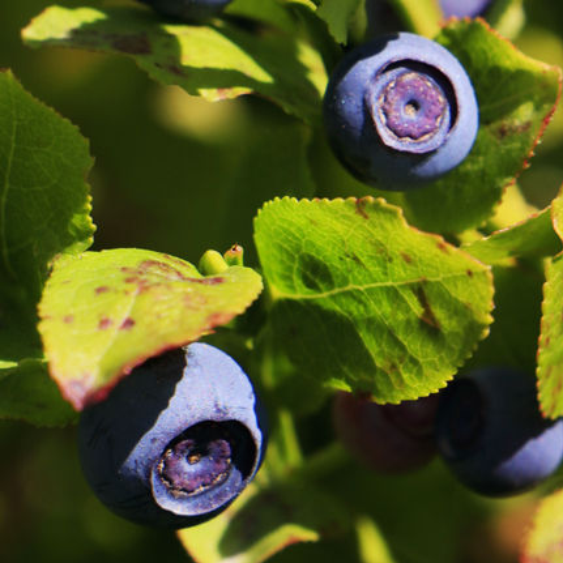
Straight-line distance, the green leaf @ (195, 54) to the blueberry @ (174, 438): 0.018 m.
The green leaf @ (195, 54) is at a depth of 0.070 m.
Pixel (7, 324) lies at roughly 0.070 m from the camera.
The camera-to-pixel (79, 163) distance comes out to 0.067 m.
